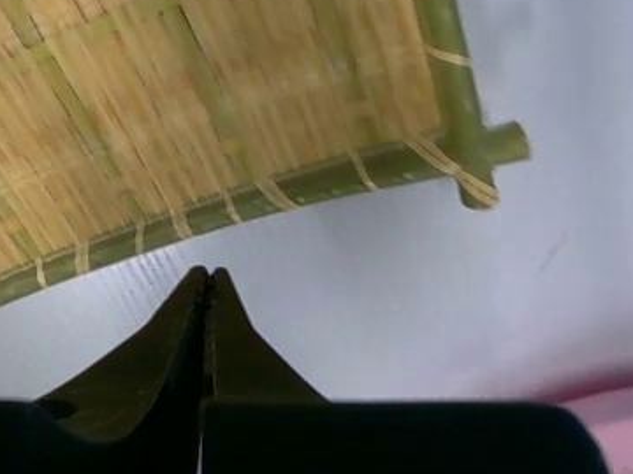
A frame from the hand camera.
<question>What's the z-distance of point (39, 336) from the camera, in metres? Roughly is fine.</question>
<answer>The distance between the lens and point (39, 336) is 0.22 m.</answer>
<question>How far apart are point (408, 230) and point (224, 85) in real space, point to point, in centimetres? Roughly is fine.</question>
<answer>From point (408, 230) to point (224, 85) it is 7 cm.</answer>
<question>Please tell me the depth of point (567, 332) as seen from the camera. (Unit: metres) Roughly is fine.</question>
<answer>The camera sees point (567, 332) at a depth of 0.25 m.</answer>
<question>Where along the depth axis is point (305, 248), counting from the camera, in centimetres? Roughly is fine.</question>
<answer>Point (305, 248) is at a depth of 21 cm.</answer>
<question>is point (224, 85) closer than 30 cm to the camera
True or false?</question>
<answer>true</answer>
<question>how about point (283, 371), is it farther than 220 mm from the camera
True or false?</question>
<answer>false</answer>
